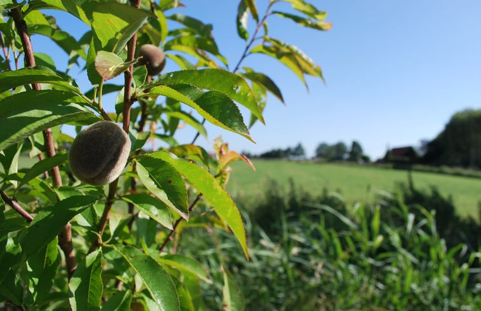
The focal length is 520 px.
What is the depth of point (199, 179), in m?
0.37
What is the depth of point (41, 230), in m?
0.37
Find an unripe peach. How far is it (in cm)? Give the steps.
Position in the image: (100, 153)
Opposite edges: (80, 179), (119, 126)
Span in the image = √((119 − 80)² + (179 − 126)²) = 66 px
Physical span ≈ 4.5 cm
Distance = focal length × physical span ÷ span in the image = 520 × 4.5 ÷ 66 = 35.5 cm
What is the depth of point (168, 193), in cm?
36.1
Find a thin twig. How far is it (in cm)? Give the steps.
Position in the image: (48, 143)
Opposite edges: (16, 7), (69, 278)
Span in the image = √((69 − 16)² + (278 − 7)²) = 276 px
Physical span ≈ 22.8 cm
Distance = focal length × physical span ÷ span in the image = 520 × 22.8 ÷ 276 = 43.0 cm
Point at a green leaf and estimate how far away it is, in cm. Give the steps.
Position in the image: (214, 84)
Opposite edges: (161, 76), (255, 96)
Span in the image = √((255 − 161)² + (96 − 76)²) = 96 px
Physical span ≈ 6.8 cm
Distance = focal length × physical span ÷ span in the image = 520 × 6.8 ÷ 96 = 36.8 cm
